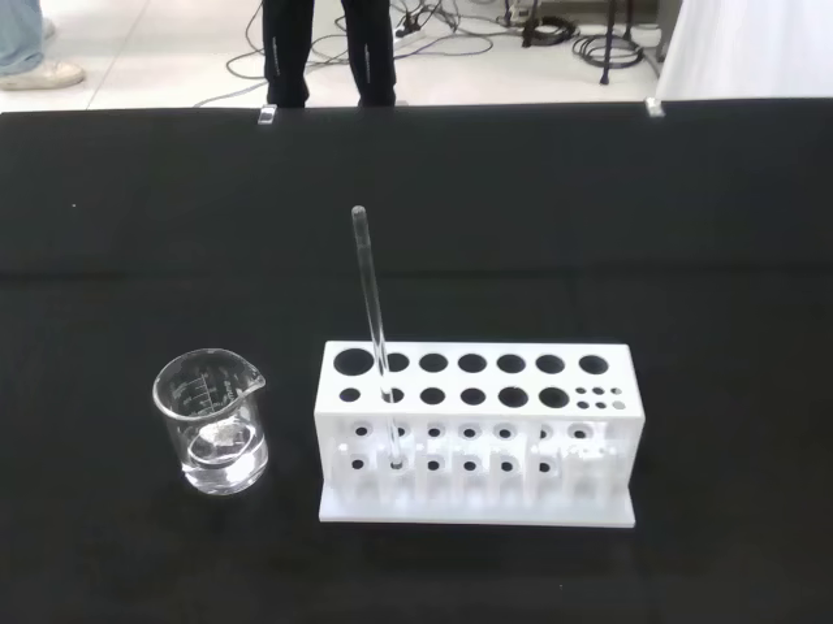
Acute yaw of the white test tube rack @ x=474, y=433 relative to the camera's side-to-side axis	2°
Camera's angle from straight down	47°
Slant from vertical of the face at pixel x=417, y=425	10°
